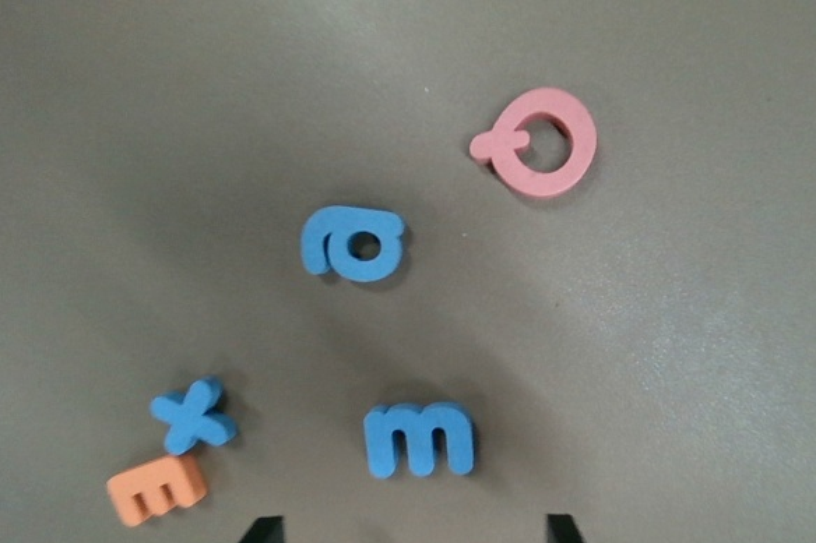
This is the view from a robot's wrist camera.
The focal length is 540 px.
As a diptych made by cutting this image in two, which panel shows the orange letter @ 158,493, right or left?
left
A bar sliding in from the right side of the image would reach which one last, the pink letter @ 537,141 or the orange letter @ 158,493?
the orange letter
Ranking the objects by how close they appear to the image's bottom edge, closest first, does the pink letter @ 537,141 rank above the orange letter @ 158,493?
no
